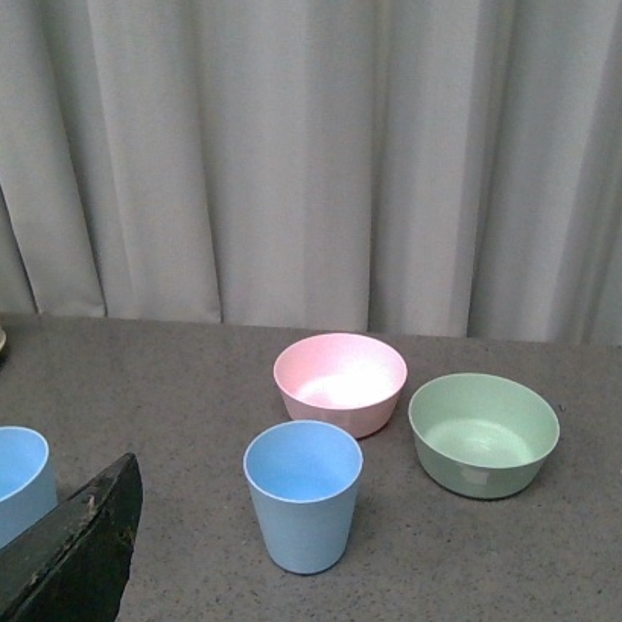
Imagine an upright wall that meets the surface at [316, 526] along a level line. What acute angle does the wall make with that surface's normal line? Around 82 deg
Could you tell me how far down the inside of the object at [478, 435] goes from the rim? Around 4 centimeters
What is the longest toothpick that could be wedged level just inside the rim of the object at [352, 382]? Around 12 centimeters
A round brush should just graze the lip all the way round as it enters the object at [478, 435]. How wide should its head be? Around 11 centimeters
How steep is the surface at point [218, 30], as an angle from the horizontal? Around 87 deg
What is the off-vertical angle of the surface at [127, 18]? Around 4 deg
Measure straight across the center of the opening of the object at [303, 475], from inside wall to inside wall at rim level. Around 7 centimeters
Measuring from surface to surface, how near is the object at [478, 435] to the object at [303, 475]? Around 7 centimeters
